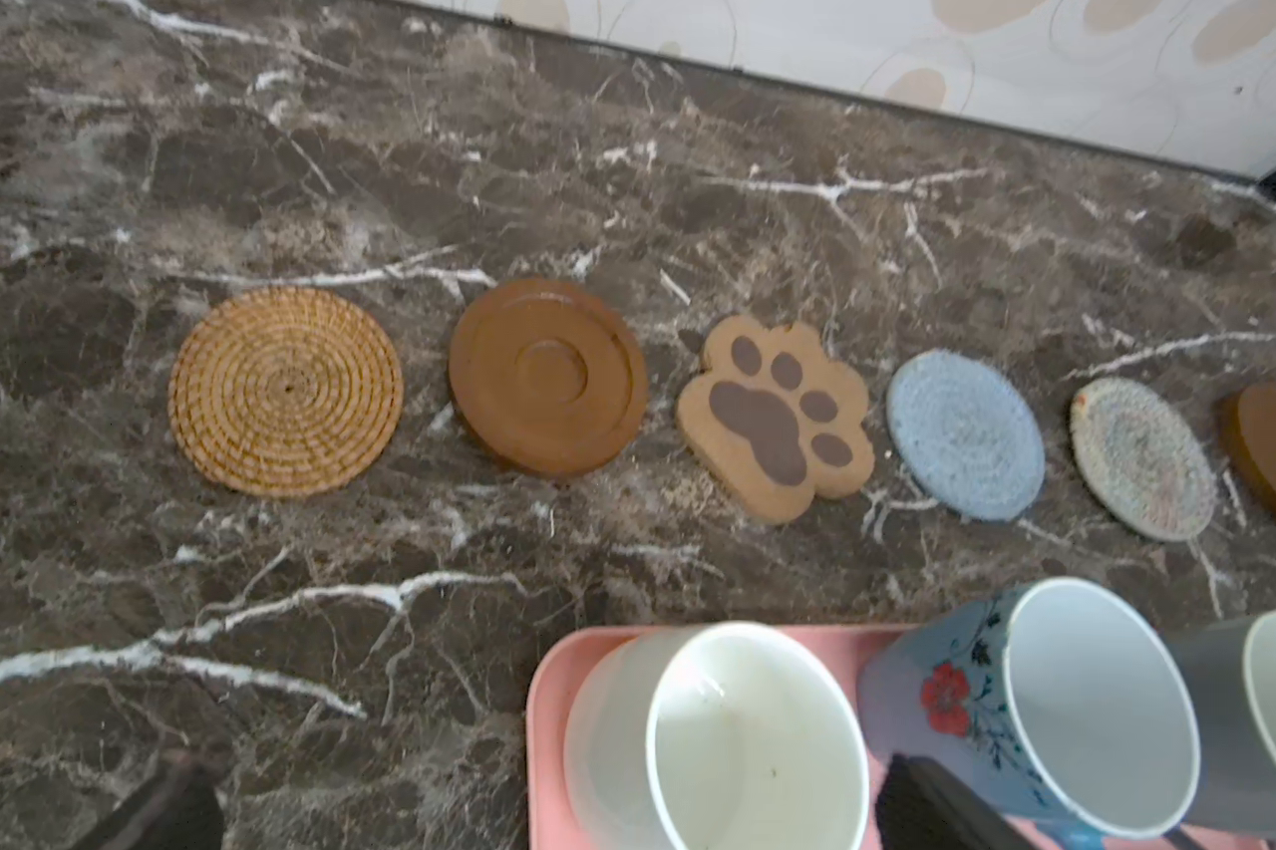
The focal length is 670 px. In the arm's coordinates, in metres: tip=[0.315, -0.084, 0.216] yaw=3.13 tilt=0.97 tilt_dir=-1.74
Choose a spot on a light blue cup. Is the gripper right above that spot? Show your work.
Light blue cup: pixel (1040, 692)
Where the gripper would land: (428, 808)
Error right in the picture ≈ 0.244 m
Error up in the picture ≈ 0.037 m
Picture right, in the arm's axes = (cos(yaw), sin(yaw)) = (cos(3.13), sin(3.13)) = (-1.000, 0.012)
Picture up, in the arm's axes = (-sin(yaw), cos(yaw)) = (-0.012, -1.000)
Move = error right · picture right + error up · picture up = 0.244 · (-1.000, 0.012) + 0.037 · (-0.012, -1.000) = (-0.244, -0.034) m
Goal = tip + move = (0.315, -0.084) + (-0.244, -0.034) = (0.071, -0.118) m
Length of the move = √((-0.244)² + (-0.034)²) = 0.246 m
Lined up (within 0.02 m)? 0.246 ≥ 0.02, so no
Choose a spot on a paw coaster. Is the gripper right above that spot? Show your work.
Paw coaster: pixel (774, 406)
Where the gripper would land: (428, 808)
Error right in the picture ≈ 0.182 m
Error up in the picture ≈ 0.187 m
Picture right, in the arm's axes = (cos(yaw), sin(yaw)) = (cos(3.13), sin(3.13)) = (-1.000, 0.012)
Picture up, in the arm's axes = (-sin(yaw), cos(yaw)) = (-0.012, -1.000)
Move = error right · picture right + error up · picture up = 0.182 · (-1.000, 0.012) + 0.187 · (-0.012, -1.000) = (-0.184, -0.185) m
Goal = tip + move = (0.315, -0.084) + (-0.184, -0.185) = (0.131, -0.269) m
Length of the move = √((-0.184)² + (-0.185)²) = 0.261 m
Lined up (within 0.02 m)? 0.261 ≥ 0.02, so no
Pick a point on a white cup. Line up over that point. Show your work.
White cup: pixel (714, 741)
Where the gripper would land: (428, 808)
Error right in the picture ≈ 0.126 m
Error up in the picture ≈ 0.023 m
Picture right, in the arm's axes = (cos(yaw), sin(yaw)) = (cos(3.13), sin(3.13)) = (-1.000, 0.012)
Picture up, in the arm's axes = (-sin(yaw), cos(yaw)) = (-0.012, -1.000)
Move = error right · picture right + error up · picture up = 0.126 · (-1.000, 0.012) + 0.023 · (-0.012, -1.000) = (-0.126, -0.021) m
Goal = tip + move = (0.315, -0.084) + (-0.126, -0.021) = (0.189, -0.105) m
Length of the move = √((-0.126)² + (-0.021)²) = 0.128 m
Lined up already (within 0.02 m)? 0.128 ≥ 0.02, so no
